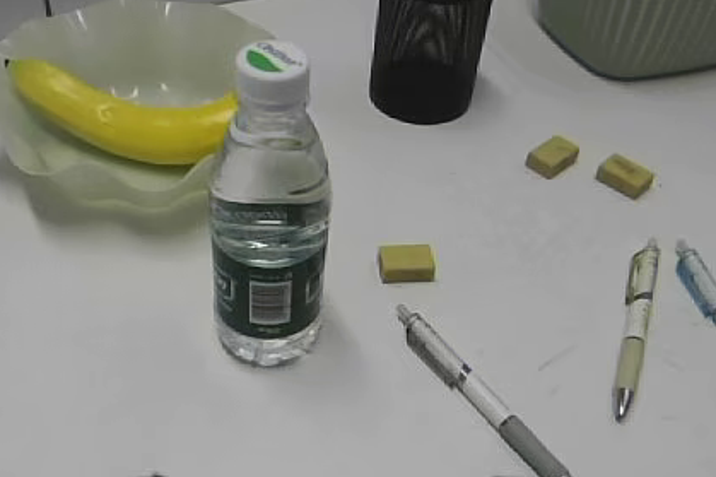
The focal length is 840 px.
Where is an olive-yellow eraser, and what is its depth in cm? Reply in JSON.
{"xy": [402, 262], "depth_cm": 49.9}
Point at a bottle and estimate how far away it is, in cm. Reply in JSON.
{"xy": [269, 180], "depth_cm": 36.8}
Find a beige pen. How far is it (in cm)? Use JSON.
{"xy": [645, 262], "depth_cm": 51.6}
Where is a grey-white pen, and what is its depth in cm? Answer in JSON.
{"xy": [426, 342], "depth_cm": 46.3}
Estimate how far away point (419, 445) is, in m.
0.423
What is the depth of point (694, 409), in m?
0.447
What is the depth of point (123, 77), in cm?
62.3
